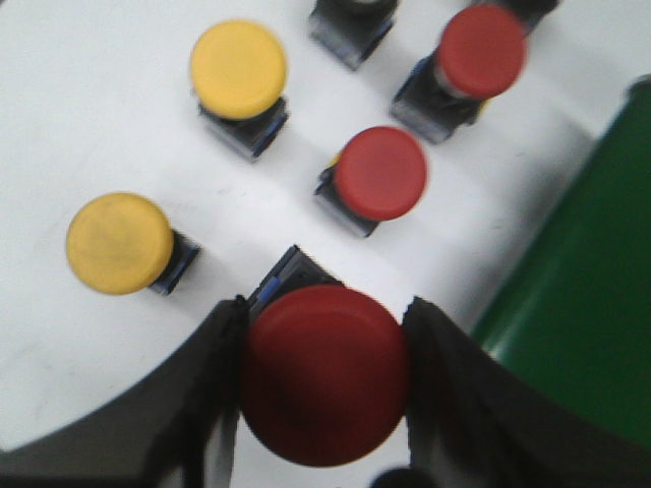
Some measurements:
the red button at (323, 386) aperture needed (inches): 1.3
3D dist the yellow button at (120, 238) to the red button at (323, 386) (inches): 4.7
deeper of the yellow button at (120, 238) and the red button at (323, 386): yellow button
